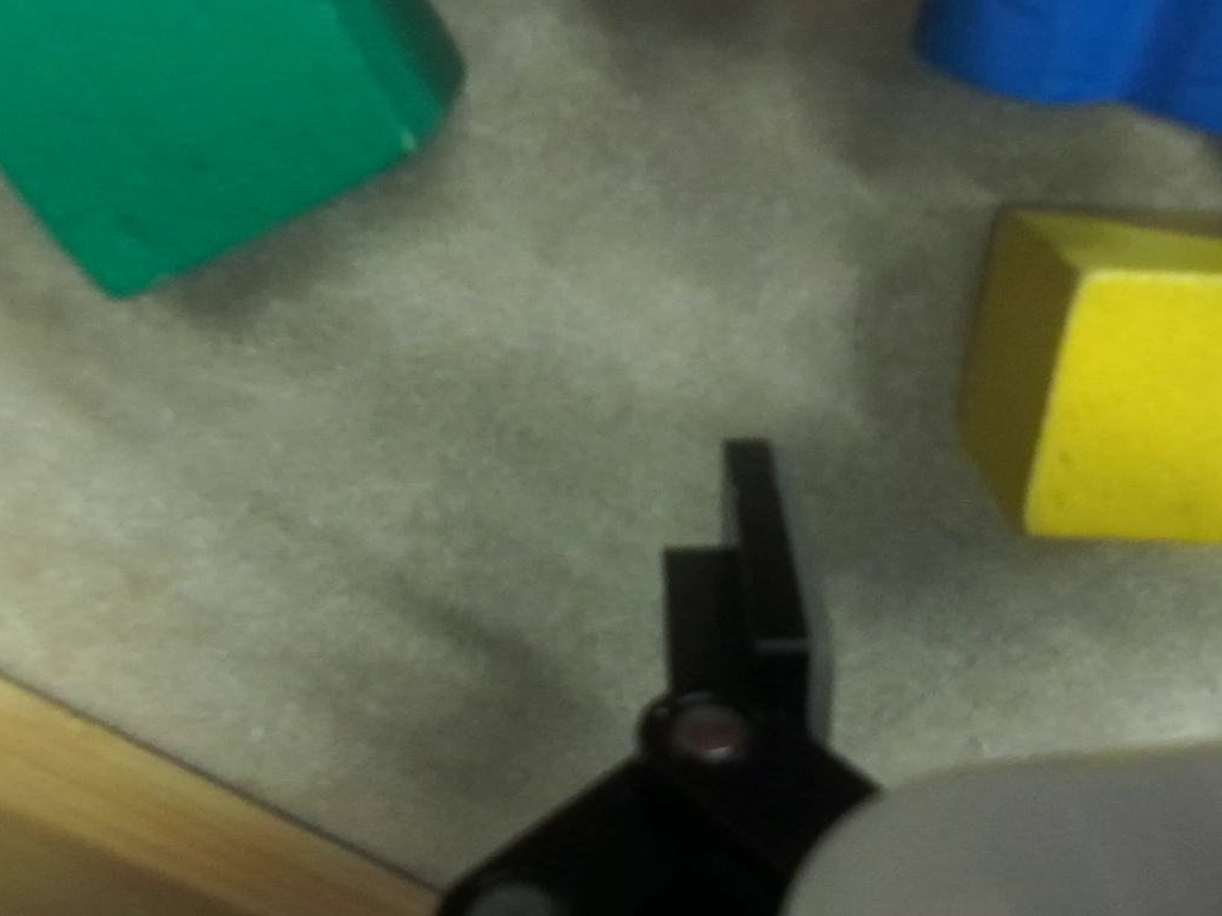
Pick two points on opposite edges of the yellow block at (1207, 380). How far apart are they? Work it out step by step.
Physical span ≈ 3.7 cm
Endpoints: (1200, 543), (1215, 216)
Apparent span = √((1215 − 1200)² + (543 − 216)²) = 327 px
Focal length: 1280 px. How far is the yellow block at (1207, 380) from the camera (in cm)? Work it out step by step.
Depth = focal length × physical span ÷ apparent span = 1280 × 3.7 ÷ 327 = 14.5 cm
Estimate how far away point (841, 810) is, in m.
0.091
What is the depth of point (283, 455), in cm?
18.1
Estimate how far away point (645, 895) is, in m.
0.098
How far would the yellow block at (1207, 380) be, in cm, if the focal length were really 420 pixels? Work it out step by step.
Depth = focal length × physical span ÷ apparent span = 420 × 3.7 ÷ 327 = 4.8 cm
